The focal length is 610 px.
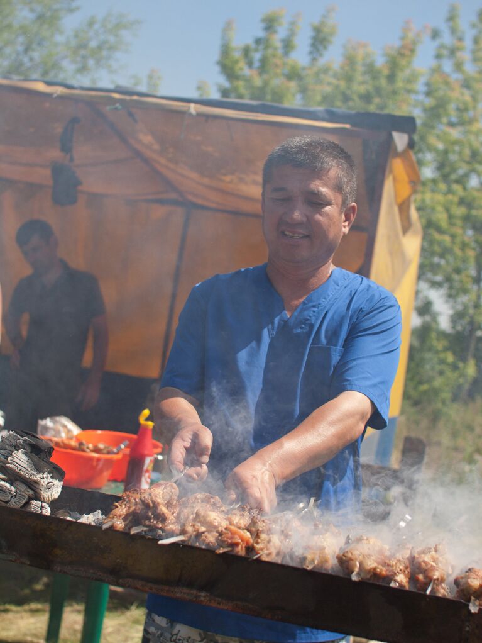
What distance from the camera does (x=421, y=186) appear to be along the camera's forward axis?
64.3 feet

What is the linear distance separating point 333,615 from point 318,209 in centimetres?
148

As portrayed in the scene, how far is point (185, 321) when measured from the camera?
2559mm

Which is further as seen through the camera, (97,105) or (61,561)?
(97,105)

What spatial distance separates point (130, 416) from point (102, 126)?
253cm

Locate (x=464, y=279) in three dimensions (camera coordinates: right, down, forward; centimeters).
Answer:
(718, -134, 1958)

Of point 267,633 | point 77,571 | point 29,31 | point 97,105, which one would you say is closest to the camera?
point 77,571

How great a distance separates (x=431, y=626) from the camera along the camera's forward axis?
1.57 m

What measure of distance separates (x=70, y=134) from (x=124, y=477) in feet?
9.81

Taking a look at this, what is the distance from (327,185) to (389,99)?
20.6 metres

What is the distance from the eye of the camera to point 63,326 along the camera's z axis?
548cm

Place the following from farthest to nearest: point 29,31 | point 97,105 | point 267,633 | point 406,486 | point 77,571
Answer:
point 29,31, point 97,105, point 406,486, point 267,633, point 77,571

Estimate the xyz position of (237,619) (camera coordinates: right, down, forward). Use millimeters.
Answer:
(-11, 1012, 2076)

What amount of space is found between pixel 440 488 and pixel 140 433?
5.23 ft

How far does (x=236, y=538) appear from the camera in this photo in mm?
1784

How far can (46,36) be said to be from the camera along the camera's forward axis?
64.6 ft

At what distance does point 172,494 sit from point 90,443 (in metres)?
1.97

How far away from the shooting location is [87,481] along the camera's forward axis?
3.27m

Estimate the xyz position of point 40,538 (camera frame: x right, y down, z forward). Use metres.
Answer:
(-0.59, 0.64, 1.79)

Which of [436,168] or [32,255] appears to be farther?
[436,168]

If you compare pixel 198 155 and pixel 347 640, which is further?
pixel 198 155

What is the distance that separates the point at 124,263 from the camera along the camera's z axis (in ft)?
18.0

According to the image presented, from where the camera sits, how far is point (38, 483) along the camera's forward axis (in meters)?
2.07
